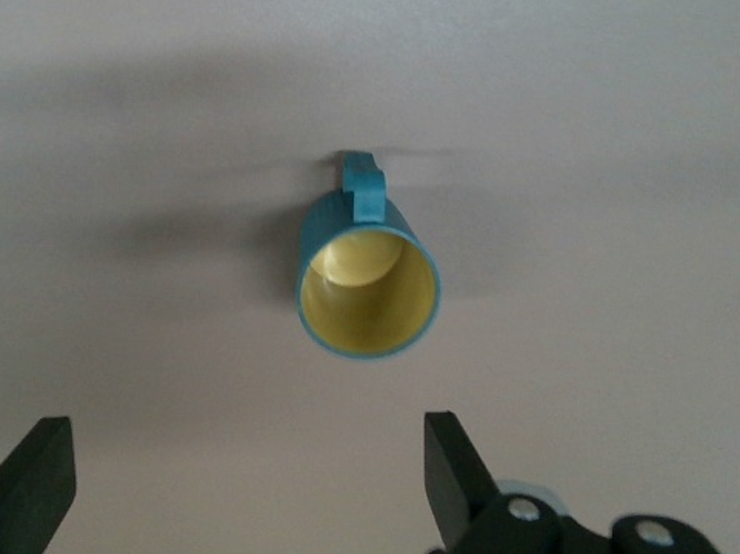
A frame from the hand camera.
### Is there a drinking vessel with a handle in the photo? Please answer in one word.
Yes

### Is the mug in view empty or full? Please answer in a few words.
It appears empty

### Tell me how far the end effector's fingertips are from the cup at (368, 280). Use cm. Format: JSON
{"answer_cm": 27.0}

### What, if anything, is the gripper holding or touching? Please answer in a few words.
Nothing at all

